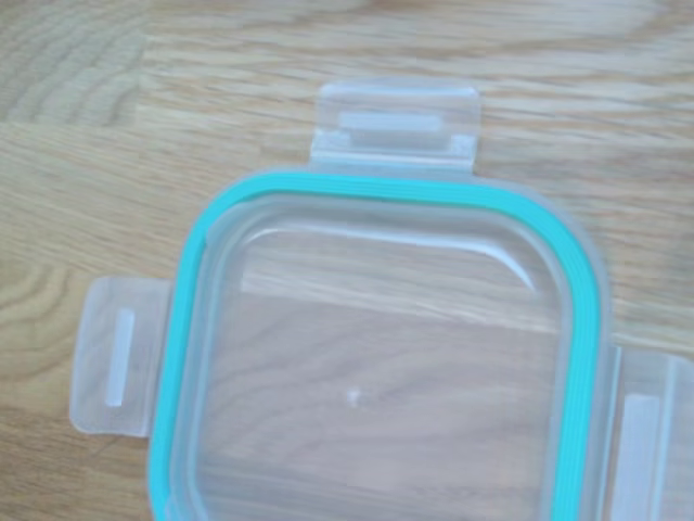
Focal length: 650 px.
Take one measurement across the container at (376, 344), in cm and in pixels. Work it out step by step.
Real size ≈ 16.8 cm
Edges: (86, 300), (608, 300)
Apparent size = 608 - 86 = 522 px
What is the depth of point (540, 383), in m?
0.173
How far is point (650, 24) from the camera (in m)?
0.172
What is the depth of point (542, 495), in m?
0.171
